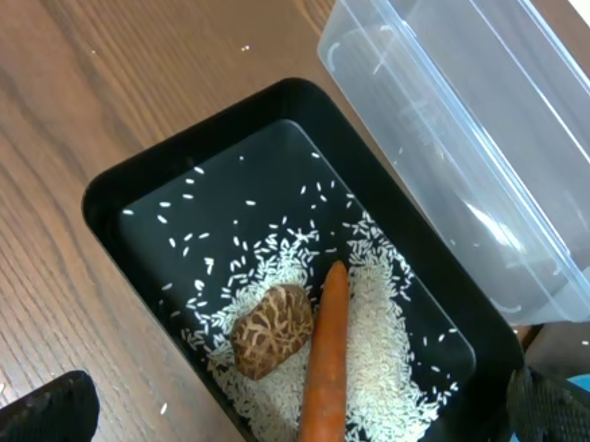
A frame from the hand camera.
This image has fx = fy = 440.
Query: Looking at the picture, are the fingertips to the right or to the left of the carrot seen at 323,404?
Result: Left.
Query: Picture-wise, does getting the black tray seen at 284,124 to the carrot seen at 323,404 require moving it down or up?
Result: Down.
Query: If the camera-carrying gripper advances 0.2 m, do the fingertips travel past the point even with the black tray seen at 284,124? Reply YES or NO.
Result: NO.
Query: For the gripper to line itself up with the black tray seen at 284,124, does it need to move left or right?
Result: Left.
Query: Does pushing the gripper 0.29 m ahead make its fingertips overshoot the carrot seen at 323,404? Reply YES or NO.
Result: YES.
